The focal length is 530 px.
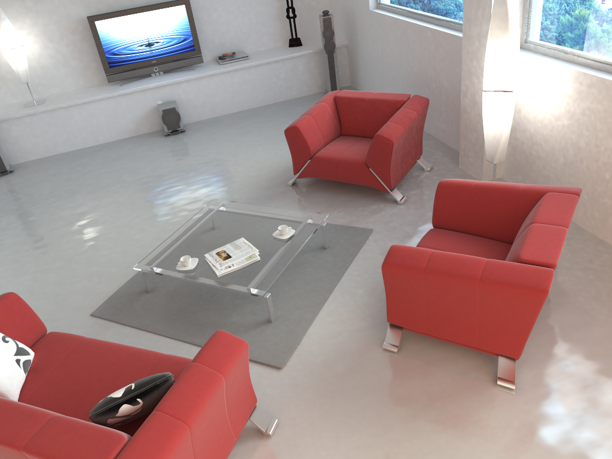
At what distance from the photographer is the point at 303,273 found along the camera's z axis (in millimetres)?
4193

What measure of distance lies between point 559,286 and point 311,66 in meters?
5.27

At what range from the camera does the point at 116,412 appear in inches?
93.5

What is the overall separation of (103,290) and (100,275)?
0.24 metres

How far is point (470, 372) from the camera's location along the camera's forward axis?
316 centimetres

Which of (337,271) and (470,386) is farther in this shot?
(337,271)

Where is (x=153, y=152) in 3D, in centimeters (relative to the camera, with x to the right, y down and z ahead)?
(-197, -99, 683)

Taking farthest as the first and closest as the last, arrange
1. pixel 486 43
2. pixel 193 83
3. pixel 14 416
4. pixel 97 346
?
1. pixel 193 83
2. pixel 486 43
3. pixel 97 346
4. pixel 14 416

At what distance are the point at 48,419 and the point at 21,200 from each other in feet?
14.7

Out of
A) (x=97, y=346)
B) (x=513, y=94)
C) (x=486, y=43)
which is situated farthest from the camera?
(x=486, y=43)

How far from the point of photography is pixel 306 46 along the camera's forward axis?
25.8 ft

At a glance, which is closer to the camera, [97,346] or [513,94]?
[97,346]

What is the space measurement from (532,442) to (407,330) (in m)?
0.95

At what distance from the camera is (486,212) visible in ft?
11.8

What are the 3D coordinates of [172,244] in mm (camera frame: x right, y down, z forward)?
(-1077, 118, 4275)

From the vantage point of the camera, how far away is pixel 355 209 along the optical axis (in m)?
4.95

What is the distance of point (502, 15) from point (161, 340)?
134 inches

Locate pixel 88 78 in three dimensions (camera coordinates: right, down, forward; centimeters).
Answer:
(-307, -213, 747)

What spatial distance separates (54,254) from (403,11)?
15.2 ft

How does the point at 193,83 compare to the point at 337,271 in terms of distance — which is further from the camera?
the point at 193,83

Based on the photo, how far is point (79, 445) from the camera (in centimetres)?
217

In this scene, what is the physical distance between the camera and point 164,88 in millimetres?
7294

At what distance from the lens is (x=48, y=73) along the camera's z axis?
728 cm
